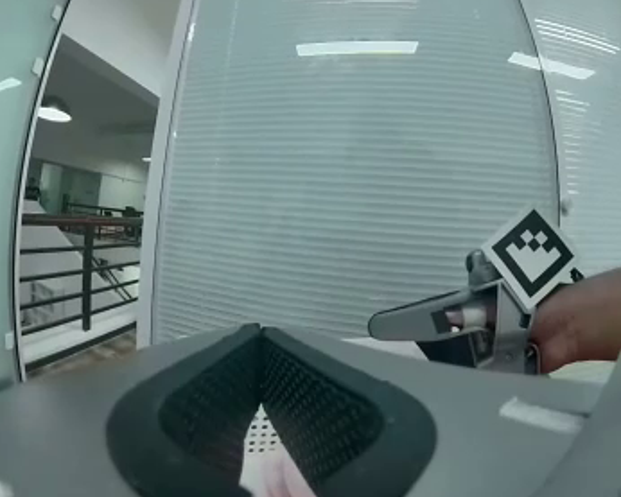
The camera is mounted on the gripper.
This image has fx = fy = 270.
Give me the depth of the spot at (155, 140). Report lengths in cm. 68.7 cm
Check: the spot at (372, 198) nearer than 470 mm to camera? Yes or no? no
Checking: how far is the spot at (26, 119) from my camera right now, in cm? 78.0 cm
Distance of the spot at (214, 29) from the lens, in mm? 661 mm
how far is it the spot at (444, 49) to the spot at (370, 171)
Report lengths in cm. 42.0 cm
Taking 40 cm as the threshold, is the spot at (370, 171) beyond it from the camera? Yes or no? yes
